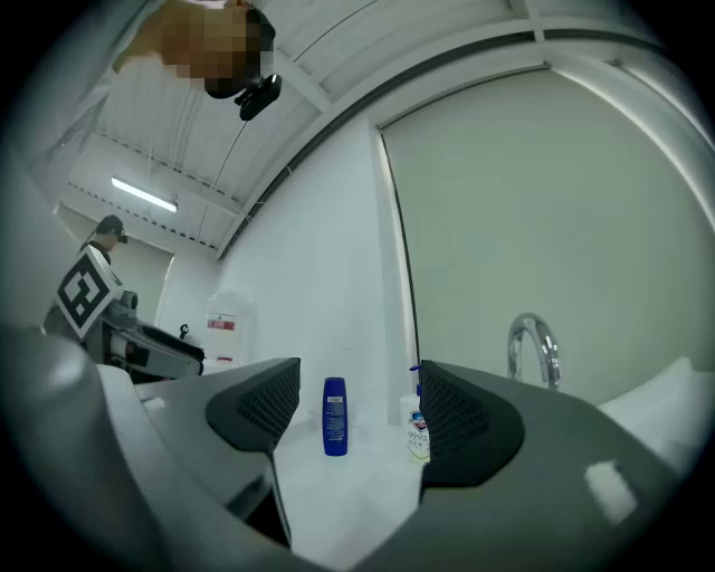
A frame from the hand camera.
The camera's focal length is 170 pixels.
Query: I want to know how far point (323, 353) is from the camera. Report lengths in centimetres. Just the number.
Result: 52.1
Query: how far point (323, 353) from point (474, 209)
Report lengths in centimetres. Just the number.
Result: 71.0
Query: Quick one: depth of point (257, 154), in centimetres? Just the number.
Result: 142.7
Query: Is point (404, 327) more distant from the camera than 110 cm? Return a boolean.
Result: False
